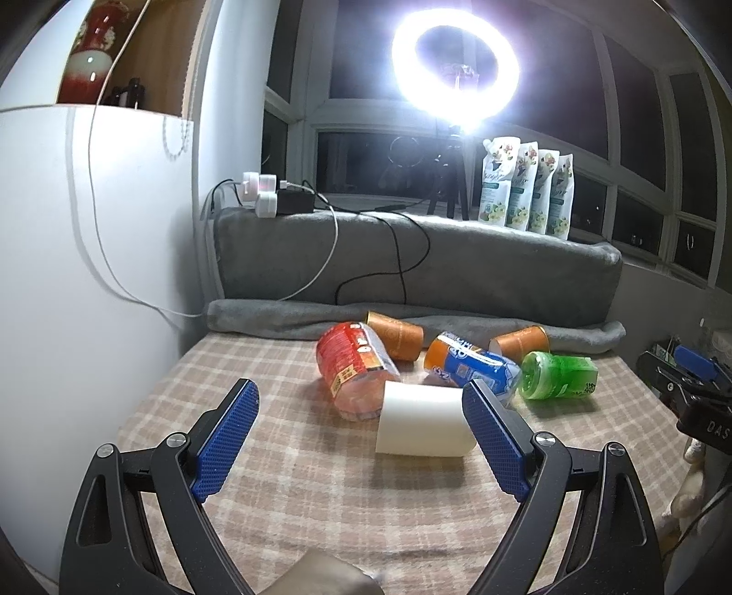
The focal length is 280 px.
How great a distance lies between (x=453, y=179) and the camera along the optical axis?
477 millimetres

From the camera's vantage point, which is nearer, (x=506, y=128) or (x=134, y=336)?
(x=134, y=336)

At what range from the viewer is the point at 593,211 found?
3.492 ft

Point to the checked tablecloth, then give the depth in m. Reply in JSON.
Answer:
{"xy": [320, 494], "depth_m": 0.208}

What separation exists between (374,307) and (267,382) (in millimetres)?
213

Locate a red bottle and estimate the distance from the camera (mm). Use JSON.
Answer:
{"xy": [352, 371], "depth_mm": 277}

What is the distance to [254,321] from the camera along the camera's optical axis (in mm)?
449

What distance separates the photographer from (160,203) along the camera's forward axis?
354 millimetres

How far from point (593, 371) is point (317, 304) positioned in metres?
0.452

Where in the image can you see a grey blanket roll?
(412, 316)

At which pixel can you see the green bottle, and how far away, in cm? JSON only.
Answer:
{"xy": [558, 375], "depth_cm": 29.6}

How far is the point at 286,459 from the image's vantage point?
0.241 m

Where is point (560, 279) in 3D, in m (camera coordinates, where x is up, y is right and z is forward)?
(0.047, 0.382, 0.438)

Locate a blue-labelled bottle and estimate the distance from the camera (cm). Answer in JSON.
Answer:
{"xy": [471, 366], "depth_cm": 32.0}

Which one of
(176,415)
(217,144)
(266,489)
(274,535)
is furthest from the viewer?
(217,144)

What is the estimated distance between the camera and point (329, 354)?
313 mm

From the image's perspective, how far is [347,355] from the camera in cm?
29.7

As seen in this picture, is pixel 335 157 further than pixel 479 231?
Yes

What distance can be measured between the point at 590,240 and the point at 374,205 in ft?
3.822

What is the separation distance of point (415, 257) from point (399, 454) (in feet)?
0.996

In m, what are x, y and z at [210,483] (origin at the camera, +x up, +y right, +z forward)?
(-0.054, -0.045, 0.063)

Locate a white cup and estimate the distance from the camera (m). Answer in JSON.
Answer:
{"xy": [423, 421], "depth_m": 0.231}

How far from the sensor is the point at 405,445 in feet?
0.767
